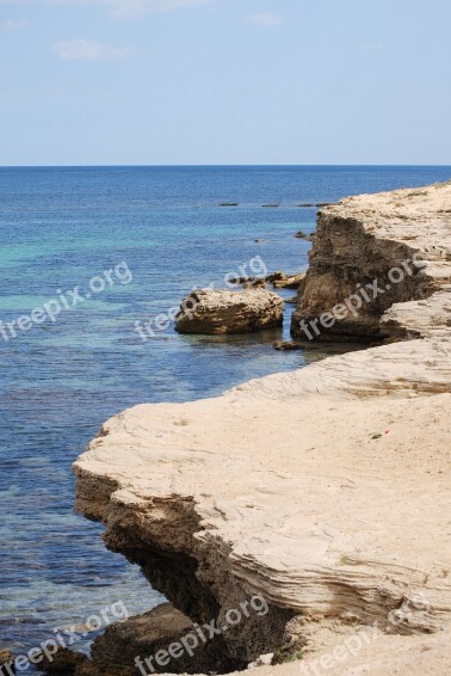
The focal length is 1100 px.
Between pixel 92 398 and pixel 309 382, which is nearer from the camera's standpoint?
pixel 309 382

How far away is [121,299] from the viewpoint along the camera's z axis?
67.5 m

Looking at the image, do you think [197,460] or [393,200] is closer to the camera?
[197,460]

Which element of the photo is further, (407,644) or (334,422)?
(334,422)

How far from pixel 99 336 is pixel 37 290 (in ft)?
59.5

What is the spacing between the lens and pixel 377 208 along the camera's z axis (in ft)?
175

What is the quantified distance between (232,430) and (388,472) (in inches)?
128

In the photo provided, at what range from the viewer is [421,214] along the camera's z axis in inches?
1915

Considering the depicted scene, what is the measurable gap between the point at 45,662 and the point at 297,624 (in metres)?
9.58

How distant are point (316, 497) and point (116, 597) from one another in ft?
31.4

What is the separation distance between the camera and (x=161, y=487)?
17.4m

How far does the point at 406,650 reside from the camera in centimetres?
1263

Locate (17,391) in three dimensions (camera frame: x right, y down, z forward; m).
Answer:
(-7.95, 2.03, 42.23)

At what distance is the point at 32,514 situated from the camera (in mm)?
29280

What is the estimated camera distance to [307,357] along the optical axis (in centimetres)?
4870

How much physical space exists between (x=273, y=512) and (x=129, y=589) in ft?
33.6

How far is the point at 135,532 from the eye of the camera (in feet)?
58.0

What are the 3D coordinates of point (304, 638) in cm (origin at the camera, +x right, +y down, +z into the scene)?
(98, 371, 1366)

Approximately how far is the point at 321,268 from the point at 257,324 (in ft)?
14.3

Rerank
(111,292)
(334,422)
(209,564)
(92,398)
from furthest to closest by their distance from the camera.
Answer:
(111,292)
(92,398)
(334,422)
(209,564)

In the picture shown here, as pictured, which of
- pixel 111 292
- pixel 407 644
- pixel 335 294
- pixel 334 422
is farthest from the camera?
pixel 111 292

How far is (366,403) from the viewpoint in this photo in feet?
70.9

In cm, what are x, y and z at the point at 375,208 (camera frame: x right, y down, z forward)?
(725, -627, 5343)
